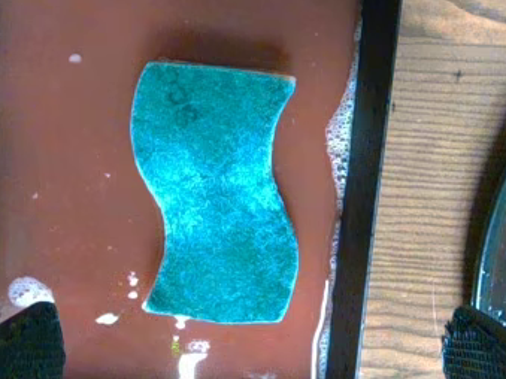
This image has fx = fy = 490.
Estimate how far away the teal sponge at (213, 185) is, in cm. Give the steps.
Physical size ≈ 11.7 cm
Endpoints: (211, 66), (216, 323)
Apparent size = √((216 - 211)² + (323 - 66)²) = 257 px
Depth = focal length × physical size / apparent size = 490 × 11.7 / 257 = 22.3 cm
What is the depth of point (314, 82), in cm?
23.9
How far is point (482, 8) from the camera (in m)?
0.24
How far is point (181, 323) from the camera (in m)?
0.25
